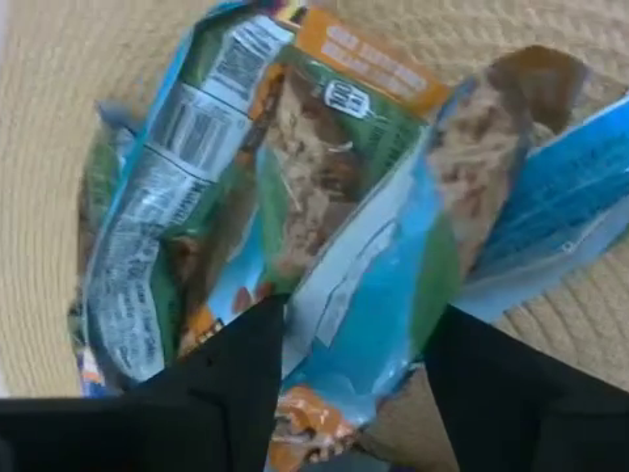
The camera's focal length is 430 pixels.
how far away is the surface at (509, 425) from the surface at (509, 206)
Use cm. Answer in JSON.
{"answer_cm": 5.0}

What's the range from the camera to the surface at (509, 425) (cm)? Answer in JSON.
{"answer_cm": 6.7}

Can you tell how far the surface at (324, 417) is from the camera (cm)? Answer in JSON.
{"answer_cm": 9.4}

How far away from the viewer does the surface at (368, 336) sit (cm)? Answer in JSON.
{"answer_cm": 8.8}

Along the viewing direction, how far away is the surface at (388, 176) (cm)? Answer in JSON.
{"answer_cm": 9.7}

How far is the surface at (109, 285) from where the picture was taken (cm)? Answer in JSON.
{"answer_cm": 11.5}

